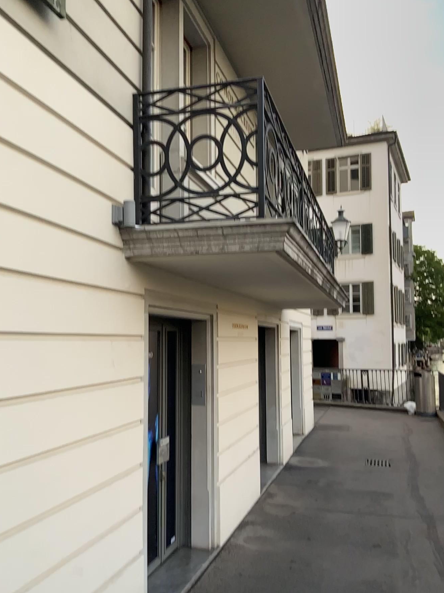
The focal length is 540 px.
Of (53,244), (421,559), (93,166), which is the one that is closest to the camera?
(53,244)

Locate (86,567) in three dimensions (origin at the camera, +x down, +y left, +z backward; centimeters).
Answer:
(141, 70, -279)

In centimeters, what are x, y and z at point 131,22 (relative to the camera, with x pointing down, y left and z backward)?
(-178, 59, -353)

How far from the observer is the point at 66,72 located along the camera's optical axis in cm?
278

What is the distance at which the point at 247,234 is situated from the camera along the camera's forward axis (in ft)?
10.2

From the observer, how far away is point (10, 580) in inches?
88.1

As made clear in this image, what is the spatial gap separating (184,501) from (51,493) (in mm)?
2556

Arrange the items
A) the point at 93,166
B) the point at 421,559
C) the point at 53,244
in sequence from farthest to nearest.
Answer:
the point at 421,559 → the point at 93,166 → the point at 53,244

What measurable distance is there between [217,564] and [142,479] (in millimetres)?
1663

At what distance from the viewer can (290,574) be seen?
171 inches

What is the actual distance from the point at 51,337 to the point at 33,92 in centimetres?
114

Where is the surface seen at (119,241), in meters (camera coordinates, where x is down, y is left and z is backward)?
(-0.33, 0.62, -3.28)

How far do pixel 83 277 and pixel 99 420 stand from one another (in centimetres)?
81

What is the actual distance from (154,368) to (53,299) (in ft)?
7.45

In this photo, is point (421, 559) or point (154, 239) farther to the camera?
point (421, 559)

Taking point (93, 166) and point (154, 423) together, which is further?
point (154, 423)

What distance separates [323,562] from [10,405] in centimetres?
345

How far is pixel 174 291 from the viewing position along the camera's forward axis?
424 cm

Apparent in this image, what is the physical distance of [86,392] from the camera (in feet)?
9.46

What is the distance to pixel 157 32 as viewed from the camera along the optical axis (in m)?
4.64

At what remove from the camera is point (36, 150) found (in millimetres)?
2503

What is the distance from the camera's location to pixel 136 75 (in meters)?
3.56
